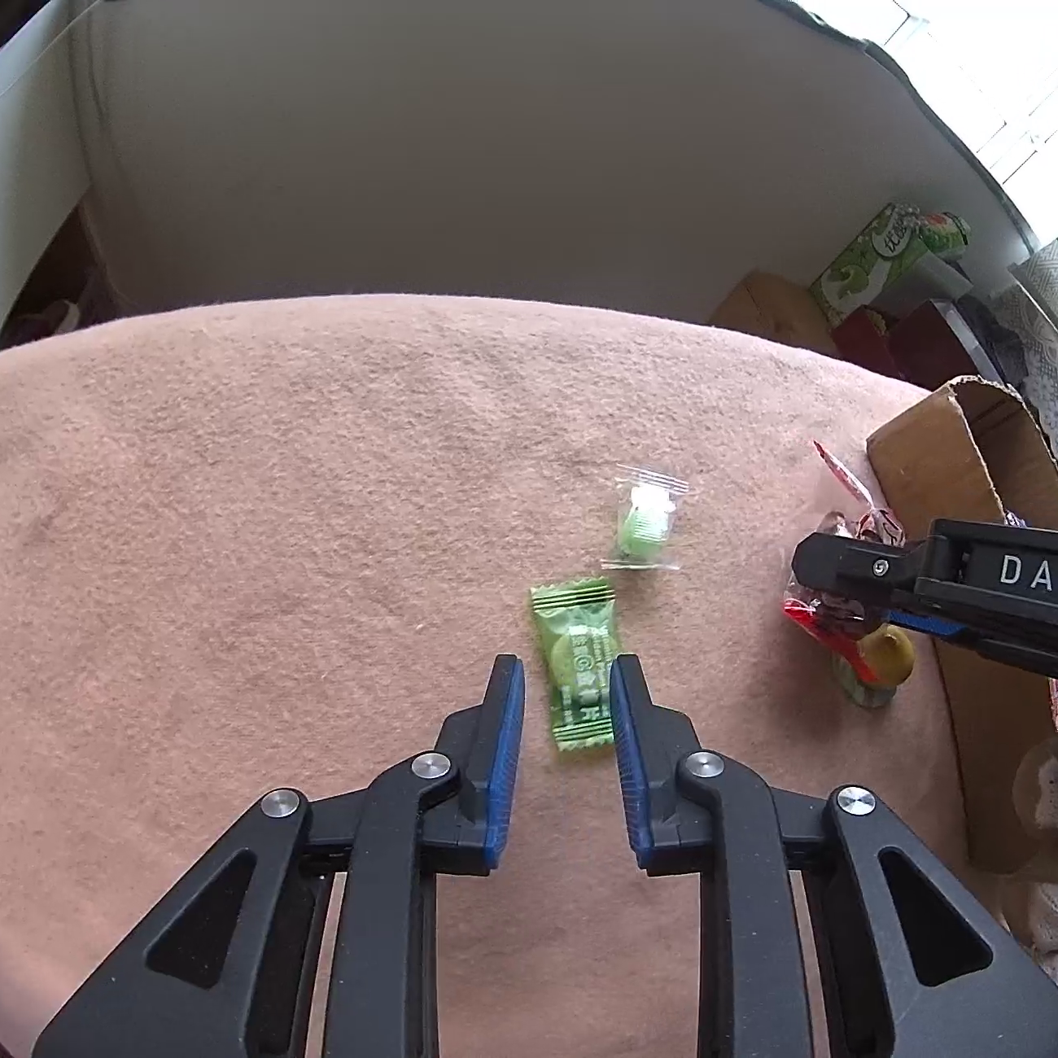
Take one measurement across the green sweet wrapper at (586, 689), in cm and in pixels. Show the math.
Physical size ≈ 4.8 cm
Edges: (569, 582), (596, 747)
Size in pixels = sqrt((596 - 569)^2 + (747 - 582)^2) = 167 px
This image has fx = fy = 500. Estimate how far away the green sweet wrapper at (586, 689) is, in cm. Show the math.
Depth = focal length * physical size / size in pixels = 500 * 4.8 / 167 = 14.4 cm
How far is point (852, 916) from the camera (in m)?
0.046
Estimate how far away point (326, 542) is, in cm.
13.0
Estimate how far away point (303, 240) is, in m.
0.496
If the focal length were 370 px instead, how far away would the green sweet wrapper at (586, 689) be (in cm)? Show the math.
Depth = focal length * physical size / size in pixels = 370 * 4.8 / 167 = 10.6 cm
